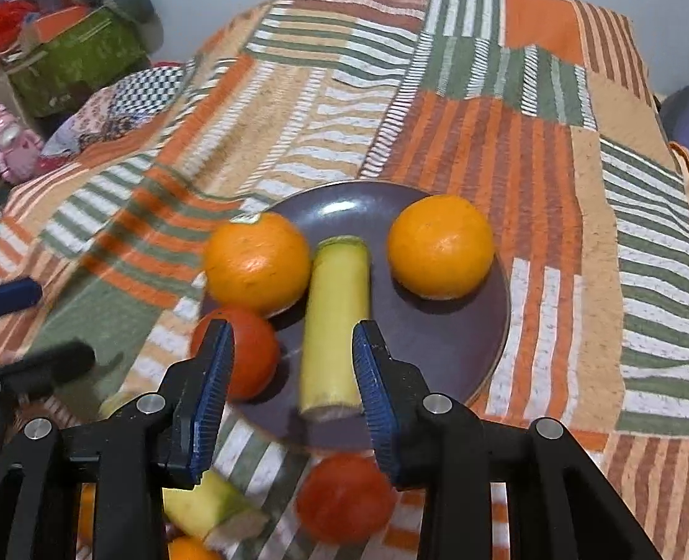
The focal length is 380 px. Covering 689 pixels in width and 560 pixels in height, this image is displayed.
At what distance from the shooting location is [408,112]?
0.336 metres

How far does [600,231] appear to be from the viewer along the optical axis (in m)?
0.248

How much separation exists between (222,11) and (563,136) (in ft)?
4.417

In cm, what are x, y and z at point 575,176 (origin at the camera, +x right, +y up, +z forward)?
(20.9, 8.3, 28.7)

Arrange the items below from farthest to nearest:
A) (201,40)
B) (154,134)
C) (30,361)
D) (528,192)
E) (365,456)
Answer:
(201,40) > (154,134) > (528,192) > (365,456) > (30,361)

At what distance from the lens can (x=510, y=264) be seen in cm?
24.4

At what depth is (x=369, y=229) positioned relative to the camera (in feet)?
0.885

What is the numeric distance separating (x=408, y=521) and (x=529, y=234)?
0.667 ft

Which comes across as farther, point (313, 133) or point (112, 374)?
point (313, 133)

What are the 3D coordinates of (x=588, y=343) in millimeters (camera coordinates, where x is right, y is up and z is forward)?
(156, -43, 206)

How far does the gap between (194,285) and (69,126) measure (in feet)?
3.010

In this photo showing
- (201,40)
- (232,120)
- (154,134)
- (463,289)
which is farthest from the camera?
(201,40)

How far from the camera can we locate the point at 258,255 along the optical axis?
8.26 inches

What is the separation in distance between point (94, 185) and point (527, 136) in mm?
441

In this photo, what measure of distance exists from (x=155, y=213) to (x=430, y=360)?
0.252 m

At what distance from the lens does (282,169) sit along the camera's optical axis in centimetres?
31.5

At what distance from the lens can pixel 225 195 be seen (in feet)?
1.053

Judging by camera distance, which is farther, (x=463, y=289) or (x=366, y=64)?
(x=366, y=64)

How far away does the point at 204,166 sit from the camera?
323 mm

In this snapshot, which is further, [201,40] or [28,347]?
[201,40]

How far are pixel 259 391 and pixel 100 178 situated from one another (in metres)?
0.307

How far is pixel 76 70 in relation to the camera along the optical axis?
38.07 inches

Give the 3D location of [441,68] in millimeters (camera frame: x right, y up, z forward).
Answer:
(113, 224, 363)
